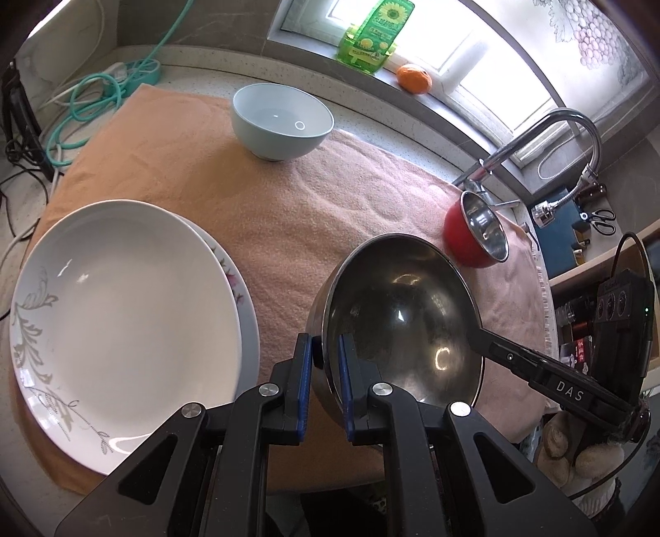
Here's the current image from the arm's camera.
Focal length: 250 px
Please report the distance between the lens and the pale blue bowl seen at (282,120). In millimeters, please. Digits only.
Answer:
250
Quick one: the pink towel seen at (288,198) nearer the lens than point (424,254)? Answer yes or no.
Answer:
no
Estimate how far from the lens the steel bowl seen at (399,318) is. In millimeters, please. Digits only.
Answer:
180
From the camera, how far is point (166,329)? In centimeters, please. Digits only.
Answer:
14.5
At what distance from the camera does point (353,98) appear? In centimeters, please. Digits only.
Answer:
41.0
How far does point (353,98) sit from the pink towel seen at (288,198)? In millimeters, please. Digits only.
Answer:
328
